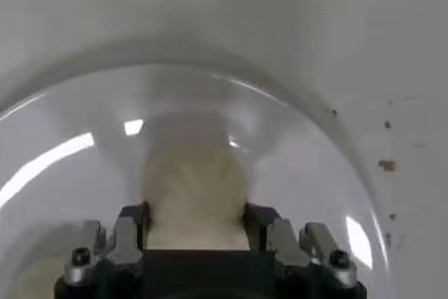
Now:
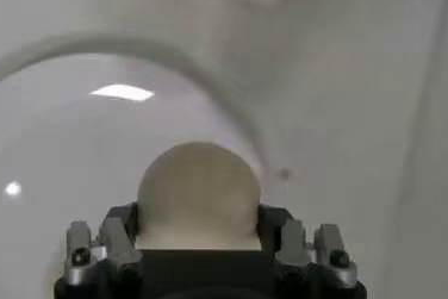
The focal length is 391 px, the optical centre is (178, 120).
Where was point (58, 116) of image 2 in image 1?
[68, 161]
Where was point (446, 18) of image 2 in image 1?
out of view
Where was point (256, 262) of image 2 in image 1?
on the gripper
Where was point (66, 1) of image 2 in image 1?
out of view
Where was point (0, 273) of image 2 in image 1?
out of view
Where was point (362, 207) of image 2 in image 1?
out of view
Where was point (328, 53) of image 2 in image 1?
out of view
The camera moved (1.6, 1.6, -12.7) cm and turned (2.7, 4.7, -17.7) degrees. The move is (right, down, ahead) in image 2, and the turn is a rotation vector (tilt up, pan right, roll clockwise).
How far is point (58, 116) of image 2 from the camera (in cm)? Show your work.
Match in image 1: (68, 161)
Lens distortion: small
Without the rotation = (68, 161) rotated by (-2.7, -4.7, 17.7) degrees = (22, 139)
Disparity in x = 22 - 58 = -36 px
Pixels from centre = 22 - 178 = -156 px
Depth = (focal length · move right - pixels from centre · move ahead) / disparity = (391 · 1.6 - (-156) · (-12.7)) / (-36) = (625.6 - 1981.2) / (-36) = -1355.6 / (-36) = 37.7 cm
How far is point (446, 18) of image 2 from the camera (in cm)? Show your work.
Match in image 1: out of view, so can't triangulate
Estimated depth ≈ 45.7 cm
